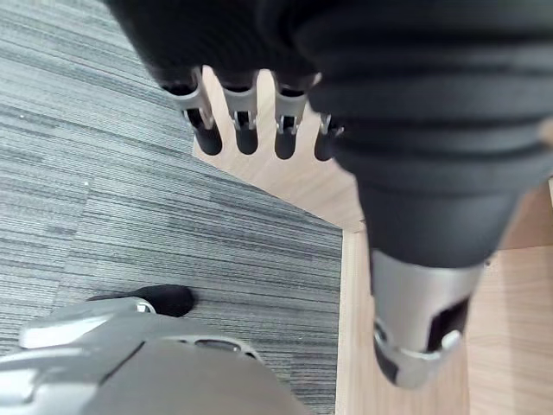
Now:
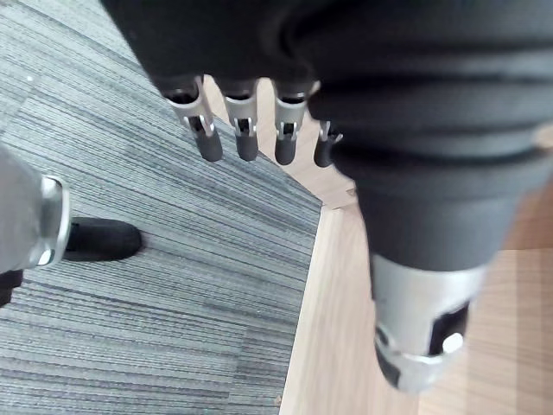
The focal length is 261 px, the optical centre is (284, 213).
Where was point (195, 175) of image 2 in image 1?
[226, 228]
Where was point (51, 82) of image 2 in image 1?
[102, 181]
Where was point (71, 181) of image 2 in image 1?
[132, 258]
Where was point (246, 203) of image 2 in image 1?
[273, 243]
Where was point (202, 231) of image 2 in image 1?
[239, 276]
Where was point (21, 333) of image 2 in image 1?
hidden
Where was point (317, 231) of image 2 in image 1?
[342, 254]
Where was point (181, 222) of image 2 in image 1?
[221, 272]
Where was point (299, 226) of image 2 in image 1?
[324, 253]
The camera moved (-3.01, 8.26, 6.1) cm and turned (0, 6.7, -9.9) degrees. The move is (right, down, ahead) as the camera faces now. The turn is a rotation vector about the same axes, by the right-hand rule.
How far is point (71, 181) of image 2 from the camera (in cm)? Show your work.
Same point in image 1: (132, 258)
Lens distortion: small
Without the rotation = (132, 258) rotated by (0, -6.7, 9.9) degrees = (82, 230)
Parallax in y = 230 - 181 = 49 px
Pixels from centre = 230 - 213 = 17 px
Depth = (focal length * move down - pixels from centre * move ahead) / parallax = (261 * 8.26 - 17 * 6.1) / 49 = (2155.86 - 103.7) / 49 = 2052.16 / 49 = 41.9 cm
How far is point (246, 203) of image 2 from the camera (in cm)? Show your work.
Same point in image 1: (273, 243)
Lens distortion: small
Without the rotation = (273, 243) rotated by (0, -6.7, 9.9) degrees = (237, 238)
Parallax in y = 238 - 203 = 35 px
Pixels from centre = 238 - 213 = 25 px
Depth = (focal length * move down - pixels from centre * move ahead) / parallax = (261 * 8.26 - 25 * 6.1) / 35 = (2155.86 - 152.5) / 35 = 2003.36 / 35 = 57.2 cm
